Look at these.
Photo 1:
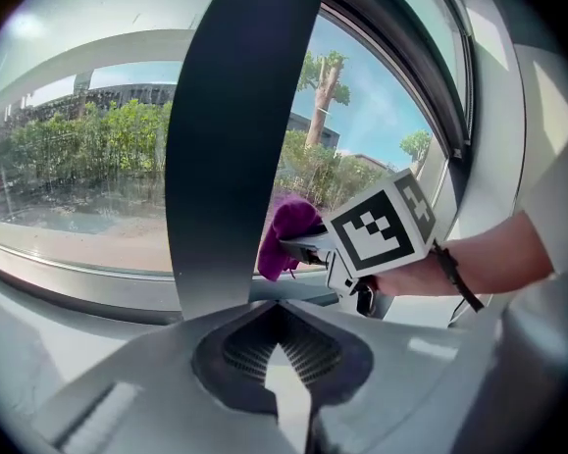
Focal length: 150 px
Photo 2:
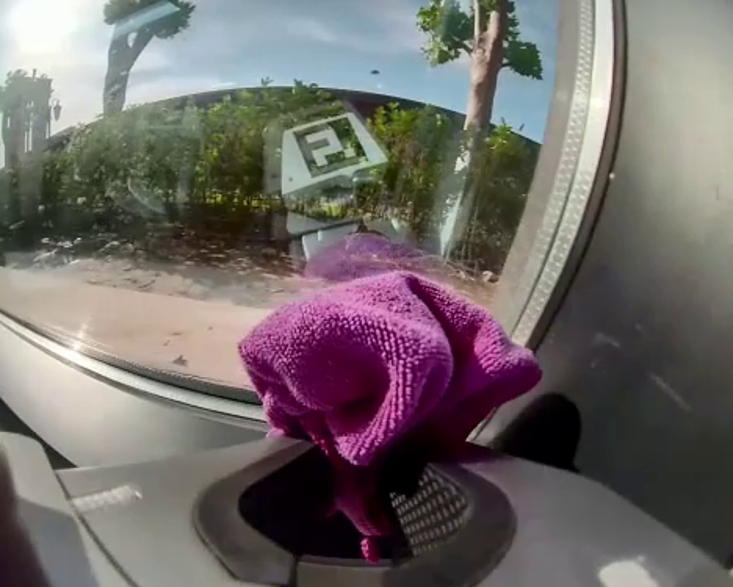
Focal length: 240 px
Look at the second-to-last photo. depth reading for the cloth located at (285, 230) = 0.22 m
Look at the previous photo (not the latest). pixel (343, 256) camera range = 0.14 m
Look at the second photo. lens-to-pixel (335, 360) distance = 0.08 m
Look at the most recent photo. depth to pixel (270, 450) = 0.07 m
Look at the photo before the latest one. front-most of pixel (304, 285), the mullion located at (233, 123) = The mullion located at (233, 123)
